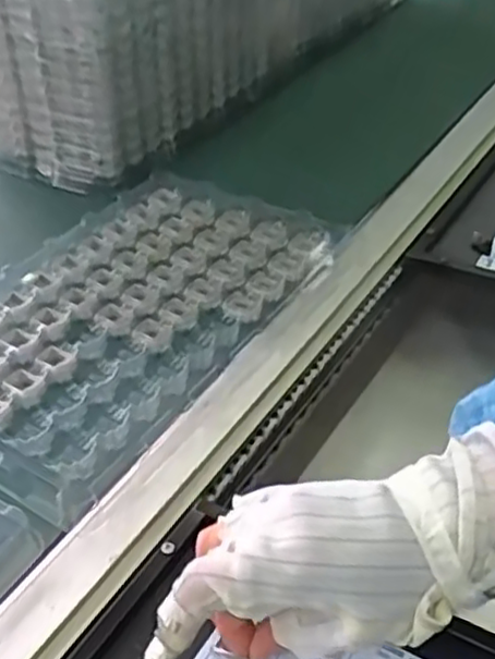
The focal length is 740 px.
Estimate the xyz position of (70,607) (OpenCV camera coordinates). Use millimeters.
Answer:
(-91, 143, 360)

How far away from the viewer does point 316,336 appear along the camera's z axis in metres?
0.53

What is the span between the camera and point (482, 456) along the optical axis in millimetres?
310

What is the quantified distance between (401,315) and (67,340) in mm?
325

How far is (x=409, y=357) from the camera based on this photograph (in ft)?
2.23

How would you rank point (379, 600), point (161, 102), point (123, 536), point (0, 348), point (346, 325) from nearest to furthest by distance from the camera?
1. point (379, 600)
2. point (123, 536)
3. point (0, 348)
4. point (346, 325)
5. point (161, 102)

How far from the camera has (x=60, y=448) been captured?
439mm

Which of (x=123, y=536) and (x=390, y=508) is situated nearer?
(x=390, y=508)

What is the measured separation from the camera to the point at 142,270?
57.6cm

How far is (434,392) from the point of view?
0.66 meters

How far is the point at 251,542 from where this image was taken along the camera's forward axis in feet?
0.94

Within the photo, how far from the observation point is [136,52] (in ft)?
2.26

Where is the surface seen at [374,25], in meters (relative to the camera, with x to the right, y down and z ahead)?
(0.172, -0.410, 1.084)

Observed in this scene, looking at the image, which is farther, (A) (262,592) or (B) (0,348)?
(B) (0,348)

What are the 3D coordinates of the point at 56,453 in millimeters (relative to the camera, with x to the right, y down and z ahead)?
(-116, 75, 435)

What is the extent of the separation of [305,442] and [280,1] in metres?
0.50

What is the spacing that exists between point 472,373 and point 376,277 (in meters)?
0.15

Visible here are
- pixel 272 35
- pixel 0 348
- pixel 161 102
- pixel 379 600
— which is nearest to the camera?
pixel 379 600

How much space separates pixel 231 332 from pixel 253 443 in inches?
3.41

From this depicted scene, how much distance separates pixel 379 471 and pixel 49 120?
43.3cm

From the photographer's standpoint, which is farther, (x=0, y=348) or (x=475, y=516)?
(x=0, y=348)

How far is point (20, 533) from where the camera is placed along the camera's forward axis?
0.38 meters

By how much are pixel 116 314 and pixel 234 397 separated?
0.12 meters
